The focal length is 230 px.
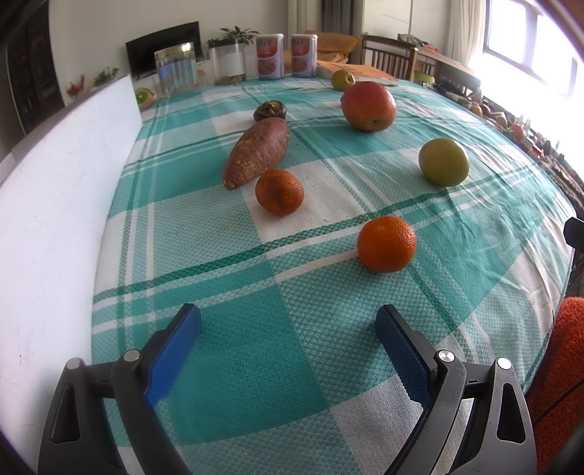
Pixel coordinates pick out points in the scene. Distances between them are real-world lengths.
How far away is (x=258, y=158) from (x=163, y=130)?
0.707 feet

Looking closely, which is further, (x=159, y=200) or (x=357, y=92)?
(x=357, y=92)

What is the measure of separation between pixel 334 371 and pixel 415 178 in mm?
183

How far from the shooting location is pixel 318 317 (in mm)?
112

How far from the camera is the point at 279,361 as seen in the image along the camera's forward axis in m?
0.10

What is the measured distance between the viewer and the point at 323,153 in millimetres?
214

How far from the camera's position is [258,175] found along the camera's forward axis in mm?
177

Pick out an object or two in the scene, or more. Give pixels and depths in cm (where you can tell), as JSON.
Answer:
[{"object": "sweet potato", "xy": [258, 157], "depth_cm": 16.7}, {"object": "dark small fruit", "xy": [270, 111], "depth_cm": 24.7}, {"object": "green apple", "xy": [443, 162], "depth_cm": 17.0}, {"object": "bench", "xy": [327, 390], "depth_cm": 8.8}, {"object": "white board", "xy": [56, 205]}]

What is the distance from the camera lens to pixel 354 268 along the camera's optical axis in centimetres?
13.1

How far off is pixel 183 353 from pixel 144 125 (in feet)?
1.26

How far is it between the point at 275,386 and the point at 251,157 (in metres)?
0.15

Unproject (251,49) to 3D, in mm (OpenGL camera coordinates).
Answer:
(-90, 442, -411)

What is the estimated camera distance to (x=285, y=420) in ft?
0.26

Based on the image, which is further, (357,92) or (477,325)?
(357,92)

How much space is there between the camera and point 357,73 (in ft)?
1.54

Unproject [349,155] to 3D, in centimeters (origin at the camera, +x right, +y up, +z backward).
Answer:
(5.7, 8.2, -21.7)

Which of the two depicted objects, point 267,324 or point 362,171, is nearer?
point 267,324

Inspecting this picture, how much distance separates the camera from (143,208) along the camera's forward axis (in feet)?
0.54
